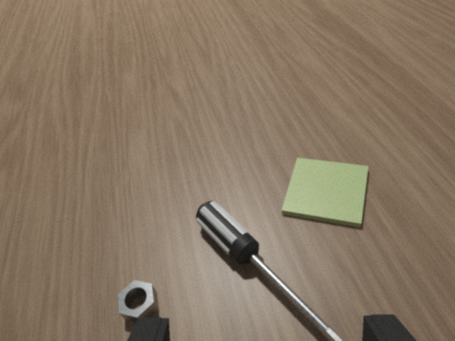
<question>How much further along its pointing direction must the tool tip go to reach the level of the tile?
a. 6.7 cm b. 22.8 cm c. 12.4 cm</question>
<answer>c</answer>
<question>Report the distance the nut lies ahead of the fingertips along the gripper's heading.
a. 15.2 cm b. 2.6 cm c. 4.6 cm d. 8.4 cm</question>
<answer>d</answer>
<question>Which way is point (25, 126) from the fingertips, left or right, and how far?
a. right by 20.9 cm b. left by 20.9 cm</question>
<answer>b</answer>
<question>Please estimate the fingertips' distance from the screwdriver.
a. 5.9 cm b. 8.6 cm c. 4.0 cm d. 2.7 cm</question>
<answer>b</answer>
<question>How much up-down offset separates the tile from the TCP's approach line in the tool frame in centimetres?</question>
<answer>up by 1.6 cm</answer>
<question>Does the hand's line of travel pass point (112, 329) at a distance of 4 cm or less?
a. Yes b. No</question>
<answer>b</answer>
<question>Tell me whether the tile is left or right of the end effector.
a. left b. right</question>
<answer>b</answer>
